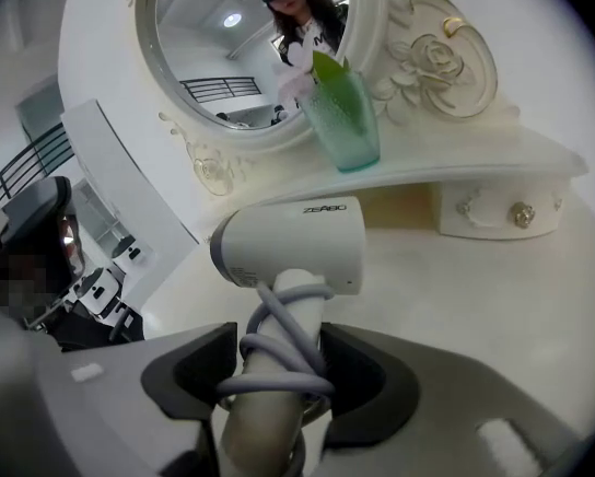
Depth ordering question: the surface at (230, 371) in front of the surface at (289, 182) relative to the camera? (yes/no)
Answer: yes
Which is nearer to us in this shot, the surface at (173, 231) or the surface at (337, 142)?
Answer: It's the surface at (337, 142).
How far is it from the surface at (230, 371) over to the surface at (230, 301)?
Answer: ~177 millimetres
Between the surface at (337, 142) and the surface at (305, 221), how far is it?
Answer: About 126 millimetres apart.
hey which is further back, the surface at (305, 221) or the surface at (230, 301)
Answer: The surface at (230, 301) lies farther out.
